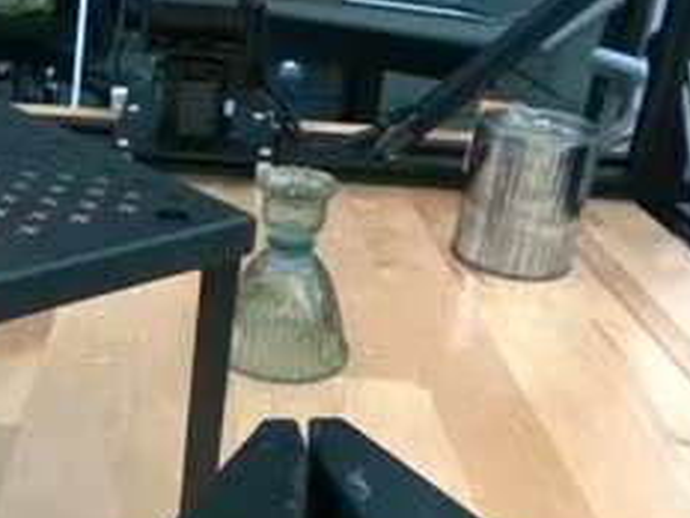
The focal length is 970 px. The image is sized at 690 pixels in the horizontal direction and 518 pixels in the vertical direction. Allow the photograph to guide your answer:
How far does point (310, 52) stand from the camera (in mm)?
1152

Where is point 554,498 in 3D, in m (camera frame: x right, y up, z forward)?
(0.083, -0.098, 0.403)

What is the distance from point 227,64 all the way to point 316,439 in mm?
642

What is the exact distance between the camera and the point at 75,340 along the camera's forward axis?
469 mm

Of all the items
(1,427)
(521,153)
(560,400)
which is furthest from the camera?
(521,153)

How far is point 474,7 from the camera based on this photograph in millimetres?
1224

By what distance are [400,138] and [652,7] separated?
8.54 inches

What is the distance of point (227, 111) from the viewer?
0.73m

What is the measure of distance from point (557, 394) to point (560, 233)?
0.524 feet

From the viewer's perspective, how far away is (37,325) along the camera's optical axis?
477 millimetres

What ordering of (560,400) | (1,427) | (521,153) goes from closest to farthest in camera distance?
(1,427) → (560,400) → (521,153)

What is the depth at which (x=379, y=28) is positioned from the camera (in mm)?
1133

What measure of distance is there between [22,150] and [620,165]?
24.16 inches

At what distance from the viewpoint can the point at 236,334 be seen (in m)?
0.47

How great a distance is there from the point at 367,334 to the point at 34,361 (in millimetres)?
175

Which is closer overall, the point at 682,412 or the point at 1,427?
the point at 1,427

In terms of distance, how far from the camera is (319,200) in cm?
46.4

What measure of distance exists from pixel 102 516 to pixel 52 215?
14.5 centimetres

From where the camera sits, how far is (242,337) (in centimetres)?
46.5

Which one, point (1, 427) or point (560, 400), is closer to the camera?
point (1, 427)

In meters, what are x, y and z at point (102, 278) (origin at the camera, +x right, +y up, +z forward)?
(-0.061, -0.005, 0.236)

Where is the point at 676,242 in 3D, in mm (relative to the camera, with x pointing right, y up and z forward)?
(232, 11, 723)
